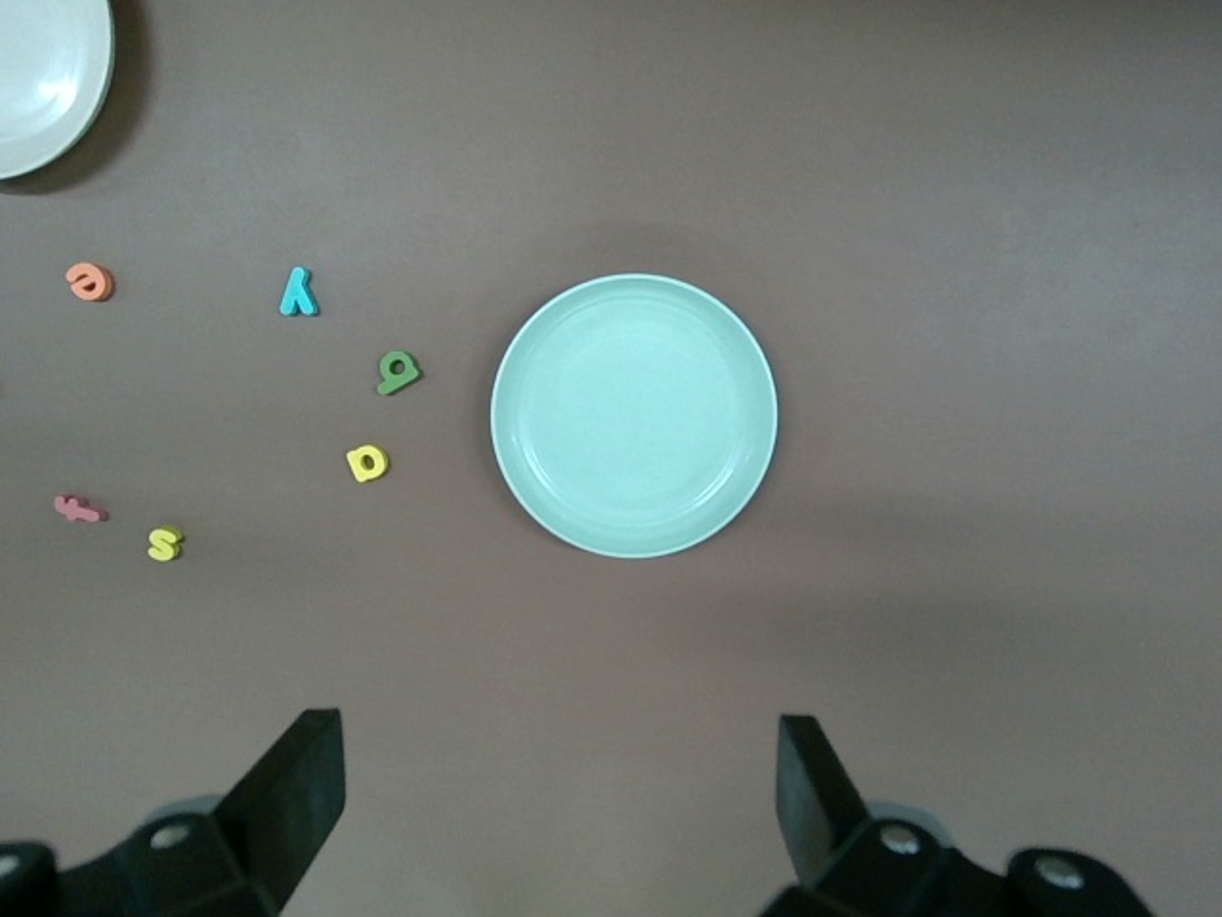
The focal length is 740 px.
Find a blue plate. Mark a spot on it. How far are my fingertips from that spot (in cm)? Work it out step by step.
Where the fingertips would meet: at (567, 730), depth ≈ 16.4 cm
Blue plate: at (634, 392), depth ≈ 53.0 cm
Ahead = object depth - fingertip depth = 53.0 - 16.4 = 36.6 cm
Right of the fingertips ≈ 2.4 cm
Down from the fingertips ≈ -10.9 cm
Distance = sqrt(ahead^2 + right^2 + down^2) = sqrt(36.6^2 + 2.4^2 + (-10.9)^2) = 38.3 cm
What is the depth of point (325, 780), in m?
0.142
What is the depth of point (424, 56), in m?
0.494
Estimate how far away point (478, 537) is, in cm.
55.6
